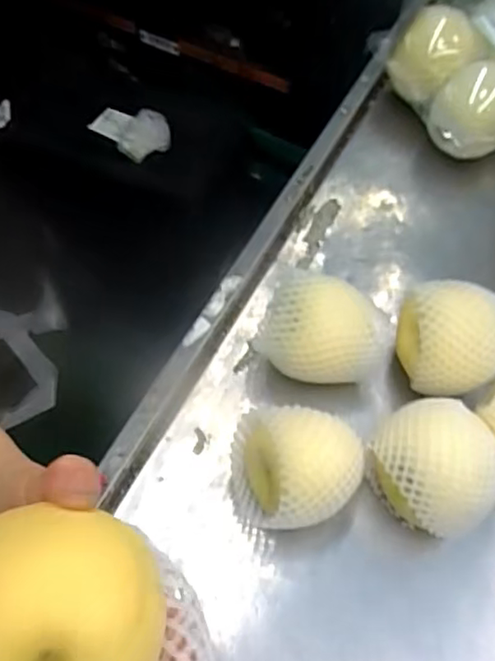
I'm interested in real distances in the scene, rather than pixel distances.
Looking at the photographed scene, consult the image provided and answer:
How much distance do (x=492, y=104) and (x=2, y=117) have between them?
77.8cm

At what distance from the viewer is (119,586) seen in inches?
7.63

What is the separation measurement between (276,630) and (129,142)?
842 millimetres

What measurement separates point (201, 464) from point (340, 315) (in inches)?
6.92

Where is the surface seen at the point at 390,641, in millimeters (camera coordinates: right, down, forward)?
(113, 246, 447)

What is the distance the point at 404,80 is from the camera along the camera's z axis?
751mm

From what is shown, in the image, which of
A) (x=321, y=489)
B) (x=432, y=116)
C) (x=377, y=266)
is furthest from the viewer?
(x=432, y=116)

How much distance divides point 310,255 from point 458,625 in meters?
0.390

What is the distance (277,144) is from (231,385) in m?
0.743

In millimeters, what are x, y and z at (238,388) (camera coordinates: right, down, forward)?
(-9, 58, 571)

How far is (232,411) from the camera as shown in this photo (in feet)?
1.822

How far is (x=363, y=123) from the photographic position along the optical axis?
76.5cm

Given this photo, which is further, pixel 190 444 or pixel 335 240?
pixel 335 240

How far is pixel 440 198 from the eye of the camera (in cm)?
71.1

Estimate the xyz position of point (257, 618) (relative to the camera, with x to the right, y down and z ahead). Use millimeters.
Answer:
(8, 232, 461)

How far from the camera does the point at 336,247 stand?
0.669 metres

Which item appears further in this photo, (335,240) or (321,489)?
(335,240)

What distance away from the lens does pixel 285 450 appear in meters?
0.442

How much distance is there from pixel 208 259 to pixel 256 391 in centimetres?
77.3

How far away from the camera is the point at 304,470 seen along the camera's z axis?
43.6cm

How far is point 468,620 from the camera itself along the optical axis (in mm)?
452

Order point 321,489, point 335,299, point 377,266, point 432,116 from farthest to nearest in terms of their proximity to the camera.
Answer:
point 432,116, point 377,266, point 335,299, point 321,489
